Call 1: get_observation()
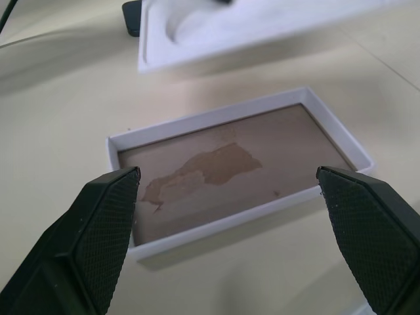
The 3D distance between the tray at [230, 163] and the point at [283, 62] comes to 14.7 cm.
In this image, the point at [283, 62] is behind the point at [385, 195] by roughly 20.7 cm.
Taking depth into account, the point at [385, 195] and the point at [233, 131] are 15.6 cm apart.
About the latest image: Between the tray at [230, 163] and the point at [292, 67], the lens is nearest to the tray at [230, 163].
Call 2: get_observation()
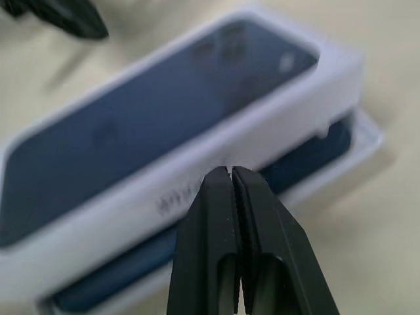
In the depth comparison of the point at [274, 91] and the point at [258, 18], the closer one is the point at [274, 91].
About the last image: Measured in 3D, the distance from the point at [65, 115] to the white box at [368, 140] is 15.4 cm.
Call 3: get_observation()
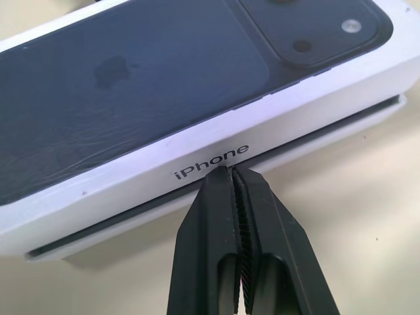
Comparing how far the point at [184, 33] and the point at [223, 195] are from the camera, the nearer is the point at [223, 195].
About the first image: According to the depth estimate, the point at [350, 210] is 7.9 cm from the camera.
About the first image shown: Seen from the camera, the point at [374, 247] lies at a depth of 6.8 cm.
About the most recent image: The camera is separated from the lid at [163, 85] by 9.1 cm.
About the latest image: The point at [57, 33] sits 10.8 cm from the camera.
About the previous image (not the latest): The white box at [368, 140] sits 12.6 cm from the camera.
